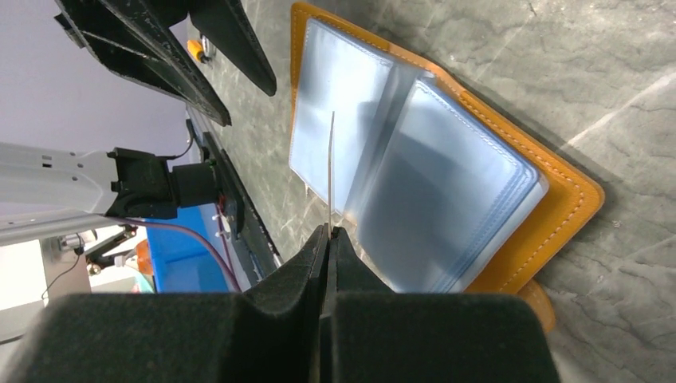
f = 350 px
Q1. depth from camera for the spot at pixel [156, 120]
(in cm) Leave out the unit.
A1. 71.3

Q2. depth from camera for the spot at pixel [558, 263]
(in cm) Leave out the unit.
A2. 11.2

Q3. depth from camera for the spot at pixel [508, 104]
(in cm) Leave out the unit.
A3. 11.8

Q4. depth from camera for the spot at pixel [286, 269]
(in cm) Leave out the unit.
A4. 9.5

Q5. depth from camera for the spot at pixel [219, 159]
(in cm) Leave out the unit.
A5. 50.9

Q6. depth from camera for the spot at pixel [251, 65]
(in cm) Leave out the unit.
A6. 18.6

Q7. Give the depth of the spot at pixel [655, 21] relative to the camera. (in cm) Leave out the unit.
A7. 8.3

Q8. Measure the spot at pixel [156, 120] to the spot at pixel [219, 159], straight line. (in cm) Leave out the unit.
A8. 30.6

